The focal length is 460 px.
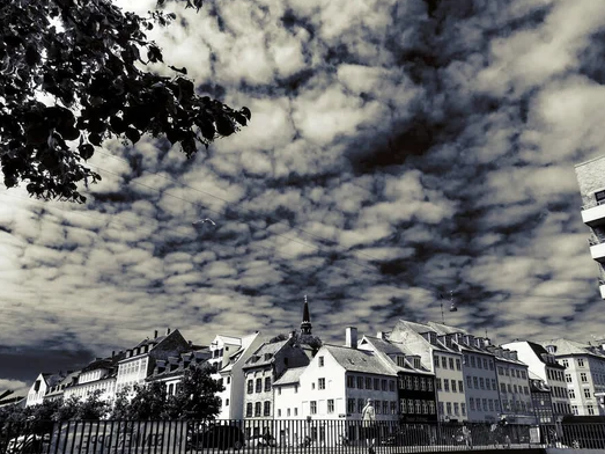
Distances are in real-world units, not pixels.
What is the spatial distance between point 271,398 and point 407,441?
4201 cm

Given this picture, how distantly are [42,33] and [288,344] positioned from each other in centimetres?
6391

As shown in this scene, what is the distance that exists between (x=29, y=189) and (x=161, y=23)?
301 centimetres

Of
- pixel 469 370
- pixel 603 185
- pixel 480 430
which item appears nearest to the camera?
pixel 480 430

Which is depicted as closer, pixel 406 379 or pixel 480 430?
pixel 480 430

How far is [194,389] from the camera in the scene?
157 feet

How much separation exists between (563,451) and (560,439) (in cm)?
800

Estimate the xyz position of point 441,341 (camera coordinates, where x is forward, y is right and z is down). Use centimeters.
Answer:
(6652, 2043, 1675)

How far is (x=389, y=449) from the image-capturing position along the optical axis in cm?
1997

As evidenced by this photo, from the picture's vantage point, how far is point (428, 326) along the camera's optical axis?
70.8 m

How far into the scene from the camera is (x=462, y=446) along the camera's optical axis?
24608mm

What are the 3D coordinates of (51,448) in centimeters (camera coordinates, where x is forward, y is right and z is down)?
(1180, -636, 562)

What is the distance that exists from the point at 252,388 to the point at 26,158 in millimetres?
63482

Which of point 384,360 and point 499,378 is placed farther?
point 499,378

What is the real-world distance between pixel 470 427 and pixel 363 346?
116 ft

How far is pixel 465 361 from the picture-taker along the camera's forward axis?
67818 millimetres

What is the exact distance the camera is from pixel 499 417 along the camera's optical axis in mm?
69482

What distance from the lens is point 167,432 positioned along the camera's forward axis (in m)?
15.5

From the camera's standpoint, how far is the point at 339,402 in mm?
50312

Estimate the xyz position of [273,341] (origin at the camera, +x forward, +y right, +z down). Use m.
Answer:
(74.27, -4.64, 18.48)

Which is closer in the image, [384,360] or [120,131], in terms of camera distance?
[120,131]

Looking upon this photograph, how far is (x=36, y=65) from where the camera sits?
14.9 ft

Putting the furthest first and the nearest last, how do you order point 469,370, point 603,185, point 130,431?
point 469,370 > point 603,185 > point 130,431
